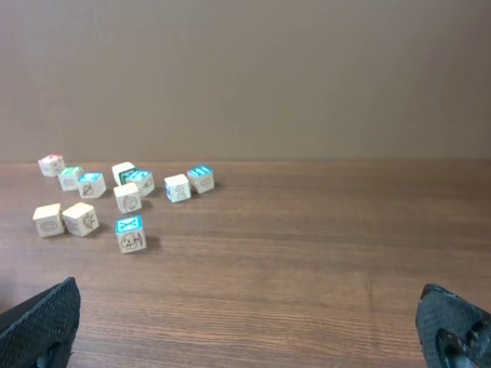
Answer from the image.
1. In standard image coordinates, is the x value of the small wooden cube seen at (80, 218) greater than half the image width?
no
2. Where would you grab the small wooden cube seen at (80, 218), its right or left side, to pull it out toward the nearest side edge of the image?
left
